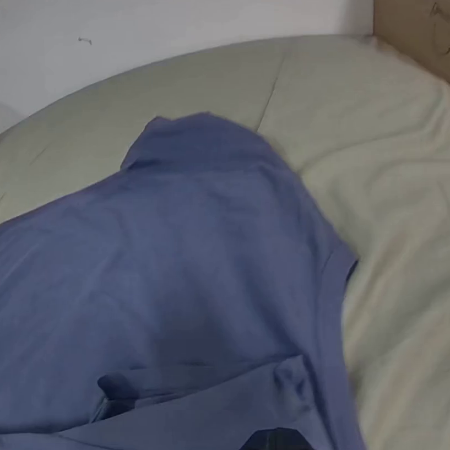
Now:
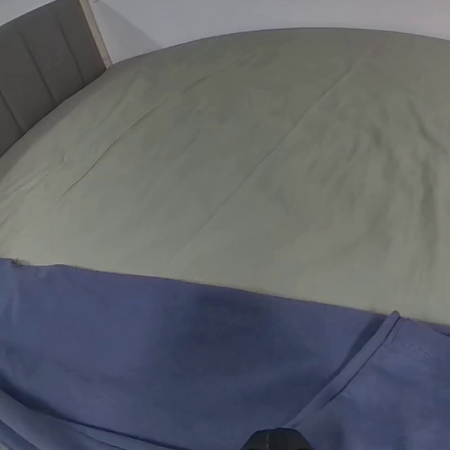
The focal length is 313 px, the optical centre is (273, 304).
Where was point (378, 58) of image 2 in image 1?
[198, 77]
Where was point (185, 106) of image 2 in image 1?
[29, 181]
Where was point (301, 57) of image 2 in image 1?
[129, 99]
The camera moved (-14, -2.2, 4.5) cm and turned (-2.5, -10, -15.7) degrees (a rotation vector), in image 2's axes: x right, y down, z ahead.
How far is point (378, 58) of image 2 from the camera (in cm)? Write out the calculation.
Match in image 1: (198, 77)
Lens distortion: too large to triangulate
Depth ~ 48.4 cm
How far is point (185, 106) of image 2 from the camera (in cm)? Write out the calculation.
Match in image 1: (29, 181)
Lens distortion: too large to triangulate
Depth ~ 42.7 cm
